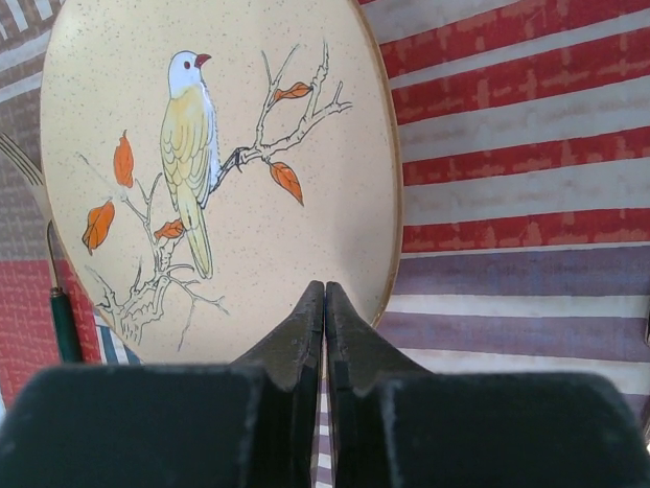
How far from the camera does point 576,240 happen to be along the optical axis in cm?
13.3

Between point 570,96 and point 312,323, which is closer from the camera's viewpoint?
point 312,323

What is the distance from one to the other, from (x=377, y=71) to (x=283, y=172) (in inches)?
2.35

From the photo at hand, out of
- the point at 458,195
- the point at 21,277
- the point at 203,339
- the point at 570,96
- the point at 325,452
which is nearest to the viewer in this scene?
the point at 325,452

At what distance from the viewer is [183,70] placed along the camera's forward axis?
18.3 centimetres

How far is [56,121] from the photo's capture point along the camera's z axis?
0.691 ft

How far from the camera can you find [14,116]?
26.6cm

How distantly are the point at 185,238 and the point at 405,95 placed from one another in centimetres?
12.6

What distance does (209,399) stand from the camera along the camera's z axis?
33mm

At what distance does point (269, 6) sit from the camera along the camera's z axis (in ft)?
0.500

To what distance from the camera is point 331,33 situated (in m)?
0.140

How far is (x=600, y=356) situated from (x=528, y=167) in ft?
0.227

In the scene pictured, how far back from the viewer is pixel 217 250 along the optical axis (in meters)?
0.197

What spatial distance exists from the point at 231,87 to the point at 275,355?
132mm

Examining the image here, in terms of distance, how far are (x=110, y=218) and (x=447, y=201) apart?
0.179m

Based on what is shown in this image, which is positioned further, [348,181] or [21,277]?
[21,277]

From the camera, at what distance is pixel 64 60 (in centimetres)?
19.8

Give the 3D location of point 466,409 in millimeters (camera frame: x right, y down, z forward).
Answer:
(11, 13, 32)

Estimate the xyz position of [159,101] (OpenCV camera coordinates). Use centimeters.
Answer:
(-7.9, -6.8, 19.4)

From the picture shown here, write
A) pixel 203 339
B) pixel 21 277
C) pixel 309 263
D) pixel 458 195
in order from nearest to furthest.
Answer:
pixel 458 195, pixel 309 263, pixel 203 339, pixel 21 277

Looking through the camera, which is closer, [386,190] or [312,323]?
[312,323]

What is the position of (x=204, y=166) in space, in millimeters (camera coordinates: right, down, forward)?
(-56, -36, 191)

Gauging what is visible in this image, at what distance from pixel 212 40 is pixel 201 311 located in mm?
128
